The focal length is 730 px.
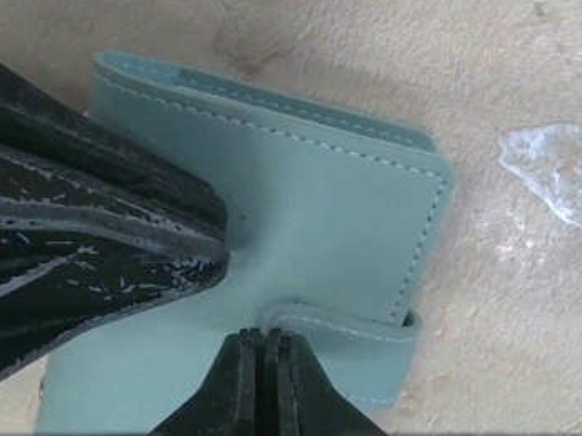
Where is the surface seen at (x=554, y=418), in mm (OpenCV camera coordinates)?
(66, 50, 186)

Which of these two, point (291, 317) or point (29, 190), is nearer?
point (29, 190)

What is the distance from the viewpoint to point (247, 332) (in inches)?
6.04

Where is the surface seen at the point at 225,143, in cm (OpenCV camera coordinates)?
(-1.3, -1.5, 14.8)

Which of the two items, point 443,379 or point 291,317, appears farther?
point 443,379

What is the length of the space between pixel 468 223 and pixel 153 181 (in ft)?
0.251

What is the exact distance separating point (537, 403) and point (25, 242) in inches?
5.27

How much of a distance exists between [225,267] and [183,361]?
0.132ft

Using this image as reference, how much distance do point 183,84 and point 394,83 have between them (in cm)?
4.5

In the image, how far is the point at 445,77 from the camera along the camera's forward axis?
0.154 metres

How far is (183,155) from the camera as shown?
0.490 ft

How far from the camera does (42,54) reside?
160 mm

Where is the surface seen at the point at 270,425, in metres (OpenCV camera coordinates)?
(-0.003, 0.029, 0.104)

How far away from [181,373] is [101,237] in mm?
68

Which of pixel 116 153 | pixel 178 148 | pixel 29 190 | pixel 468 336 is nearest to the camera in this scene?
pixel 29 190

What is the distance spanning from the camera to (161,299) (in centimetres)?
13.9

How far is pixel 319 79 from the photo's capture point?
0.515ft

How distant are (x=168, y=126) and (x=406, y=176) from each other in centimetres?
4.9

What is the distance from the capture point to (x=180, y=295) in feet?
0.461

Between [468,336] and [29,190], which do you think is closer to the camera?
[29,190]

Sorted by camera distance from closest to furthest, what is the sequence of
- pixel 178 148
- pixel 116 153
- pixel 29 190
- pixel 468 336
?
1. pixel 29 190
2. pixel 116 153
3. pixel 178 148
4. pixel 468 336

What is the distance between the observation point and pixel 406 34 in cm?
15.1

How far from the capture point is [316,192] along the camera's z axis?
150 millimetres
